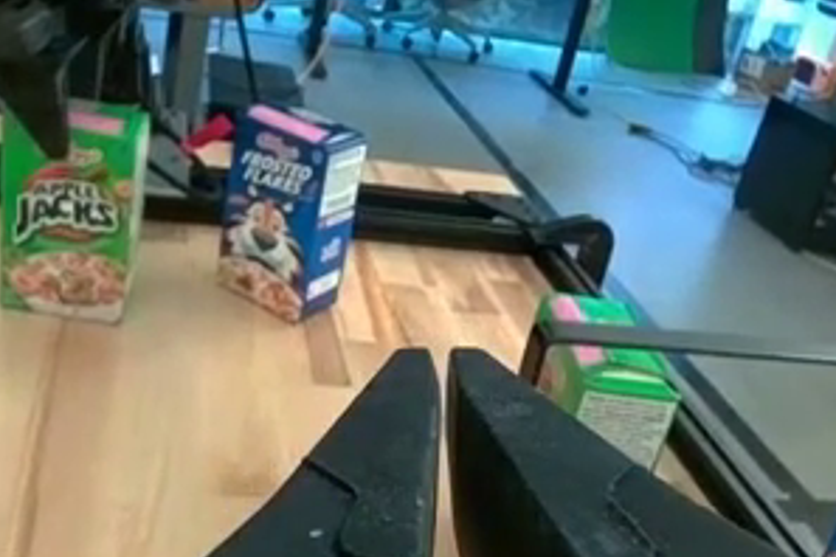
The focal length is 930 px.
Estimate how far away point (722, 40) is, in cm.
501.6
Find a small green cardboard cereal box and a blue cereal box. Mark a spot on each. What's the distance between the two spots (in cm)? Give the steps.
Small green cardboard cereal box: pixel (74, 201), depth ~ 50.9 cm
Blue cereal box: pixel (299, 153), depth ~ 55.0 cm
Difference in the image plane ~ 12.5 cm
Depth difference = 55.0 - 50.9 = 4.1 cm
Straight-line distance = sqrt(difference in the image plane**2 + depth difference**2) = sqrt(12.5**2 + 4.1**2) = 13.2 cm
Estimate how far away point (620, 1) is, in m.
4.921
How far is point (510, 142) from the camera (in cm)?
409.3
